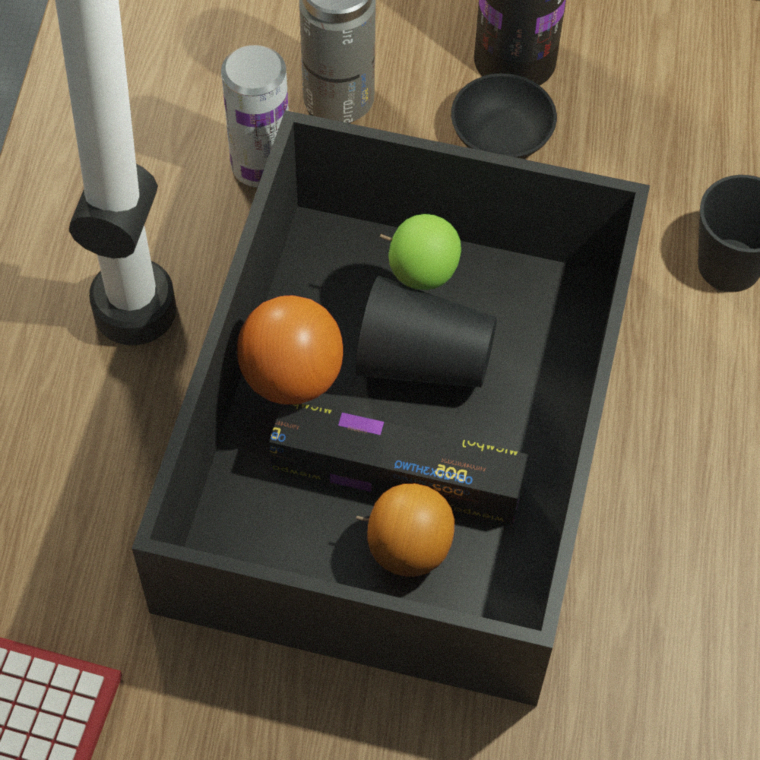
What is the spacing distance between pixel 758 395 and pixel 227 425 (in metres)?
0.433

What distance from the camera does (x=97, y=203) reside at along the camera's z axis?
128.3 cm

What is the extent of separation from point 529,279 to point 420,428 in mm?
171

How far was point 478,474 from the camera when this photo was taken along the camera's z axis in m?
1.324

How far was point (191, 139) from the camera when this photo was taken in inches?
60.63

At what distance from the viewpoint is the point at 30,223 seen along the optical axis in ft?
4.898

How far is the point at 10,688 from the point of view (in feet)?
4.160

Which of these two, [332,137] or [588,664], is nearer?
[588,664]

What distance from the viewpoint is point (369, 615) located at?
47.65 inches

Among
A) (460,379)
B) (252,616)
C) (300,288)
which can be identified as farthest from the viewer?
(300,288)

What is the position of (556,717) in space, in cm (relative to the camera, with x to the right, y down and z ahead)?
(13.0, 24.9, 128.0)

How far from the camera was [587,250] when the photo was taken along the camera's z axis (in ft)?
4.765

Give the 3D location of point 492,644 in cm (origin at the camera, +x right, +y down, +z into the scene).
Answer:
(7.8, 18.3, 120.0)

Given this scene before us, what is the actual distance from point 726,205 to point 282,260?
1.235ft

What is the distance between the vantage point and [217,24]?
1.606m

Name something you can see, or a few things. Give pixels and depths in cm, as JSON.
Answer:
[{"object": "bowl", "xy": [504, 115], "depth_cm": 155.3}, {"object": "cup", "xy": [422, 337], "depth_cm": 135.4}]

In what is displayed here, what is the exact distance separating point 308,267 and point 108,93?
1.108 feet

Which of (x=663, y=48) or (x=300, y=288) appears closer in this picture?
(x=300, y=288)
